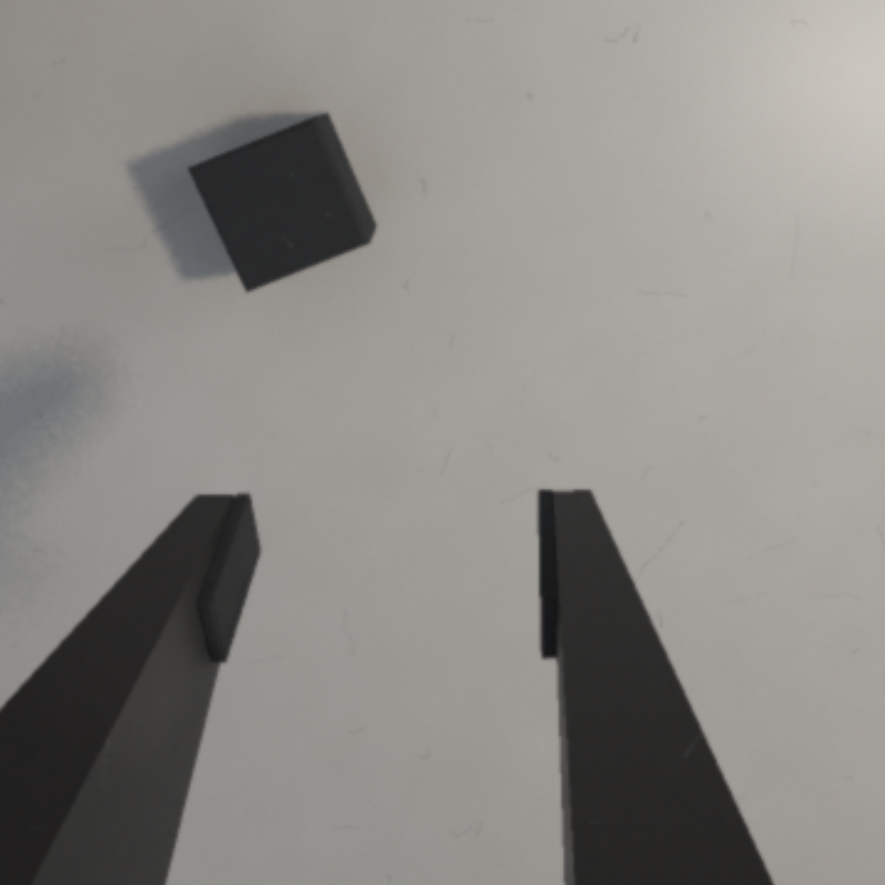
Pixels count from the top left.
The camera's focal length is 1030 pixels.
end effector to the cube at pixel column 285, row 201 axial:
11.1 centimetres.
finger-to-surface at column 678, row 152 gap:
16.2 centimetres.
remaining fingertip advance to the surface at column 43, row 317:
12.6 centimetres.
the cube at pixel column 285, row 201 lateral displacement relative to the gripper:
Left 3.7 centimetres.
